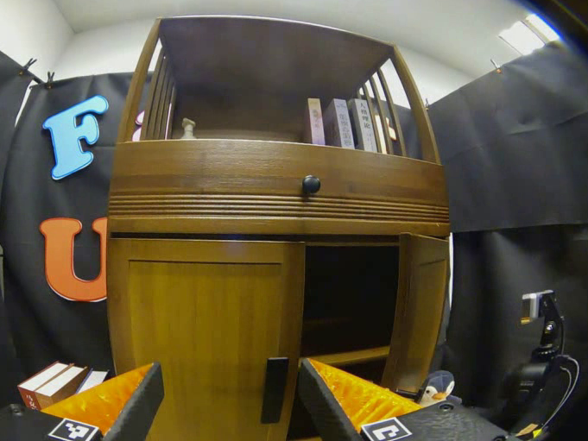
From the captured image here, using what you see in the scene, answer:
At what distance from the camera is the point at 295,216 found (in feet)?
1.156

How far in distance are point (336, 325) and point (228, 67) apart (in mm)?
757

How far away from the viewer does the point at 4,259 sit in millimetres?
465

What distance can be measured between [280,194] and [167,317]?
8.95 inches

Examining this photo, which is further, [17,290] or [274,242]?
[17,290]

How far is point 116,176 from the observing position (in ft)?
0.969

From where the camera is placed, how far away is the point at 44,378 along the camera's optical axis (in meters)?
0.240

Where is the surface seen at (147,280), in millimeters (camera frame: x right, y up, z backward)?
(-175, -81, -291)

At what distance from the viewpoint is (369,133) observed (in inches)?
26.14

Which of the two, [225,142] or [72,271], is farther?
[72,271]

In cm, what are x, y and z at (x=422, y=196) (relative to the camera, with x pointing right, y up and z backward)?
(21.3, 4.8, -41.9)

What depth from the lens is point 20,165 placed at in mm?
524

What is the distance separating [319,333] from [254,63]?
734mm

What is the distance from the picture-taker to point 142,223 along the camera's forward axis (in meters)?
0.293

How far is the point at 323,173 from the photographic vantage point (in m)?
0.375

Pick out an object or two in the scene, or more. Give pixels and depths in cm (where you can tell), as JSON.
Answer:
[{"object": "stand", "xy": [540, 336]}, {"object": "dark knob", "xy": [311, 185], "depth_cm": 35.4}, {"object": "black handle", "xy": [275, 389], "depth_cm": 32.4}, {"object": "wooden shoe cabinet", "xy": [275, 198], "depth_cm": 34.8}]

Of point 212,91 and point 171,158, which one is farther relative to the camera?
point 212,91

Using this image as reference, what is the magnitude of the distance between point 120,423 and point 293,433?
0.492m
